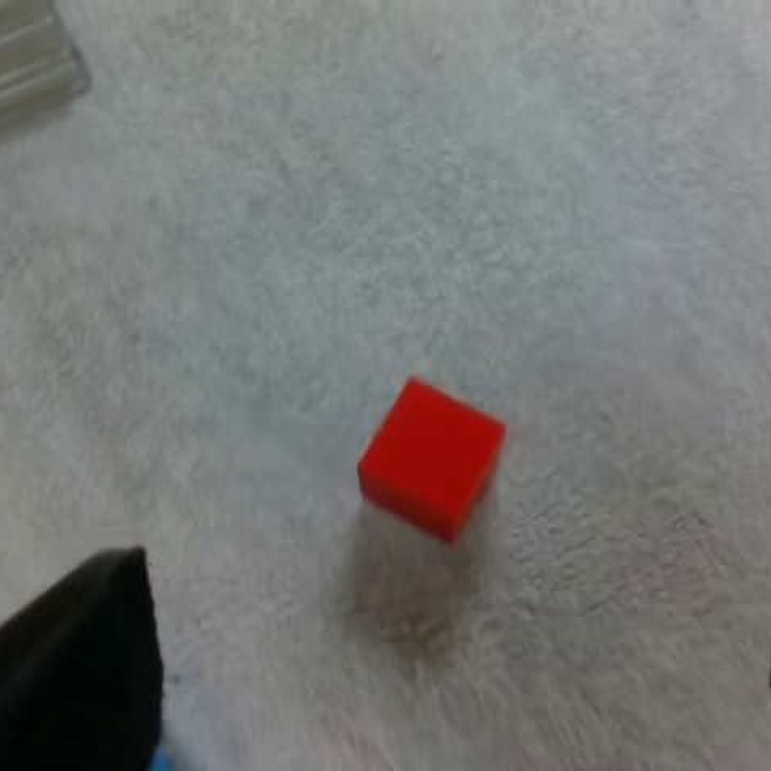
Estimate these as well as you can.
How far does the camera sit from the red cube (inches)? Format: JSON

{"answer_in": 12.7}

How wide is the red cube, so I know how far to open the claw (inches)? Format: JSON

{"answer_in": 1.6}

